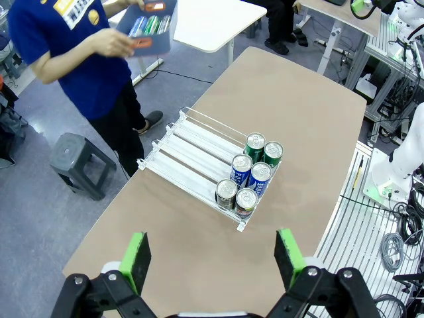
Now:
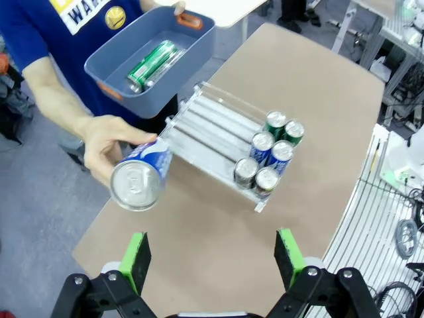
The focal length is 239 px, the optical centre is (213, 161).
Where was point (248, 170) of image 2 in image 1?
[228, 191]
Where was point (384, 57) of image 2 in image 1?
[370, 75]
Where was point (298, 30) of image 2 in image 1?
[285, 51]
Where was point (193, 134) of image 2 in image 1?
[178, 157]
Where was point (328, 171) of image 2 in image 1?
[308, 190]
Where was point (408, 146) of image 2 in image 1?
[390, 161]
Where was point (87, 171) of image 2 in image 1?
[78, 192]
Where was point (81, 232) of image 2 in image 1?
[72, 252]
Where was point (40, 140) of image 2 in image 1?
[32, 160]
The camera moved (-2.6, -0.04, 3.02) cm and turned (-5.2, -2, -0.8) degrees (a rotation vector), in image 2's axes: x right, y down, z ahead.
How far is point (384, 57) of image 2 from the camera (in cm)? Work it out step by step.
Match in image 1: (370, 75)
Lens distortion: too large to triangulate
Depth ≈ 158.2 cm
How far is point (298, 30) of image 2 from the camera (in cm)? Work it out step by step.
Match in image 1: (285, 51)
Lens distortion: too large to triangulate
Depth ≈ 213.7 cm
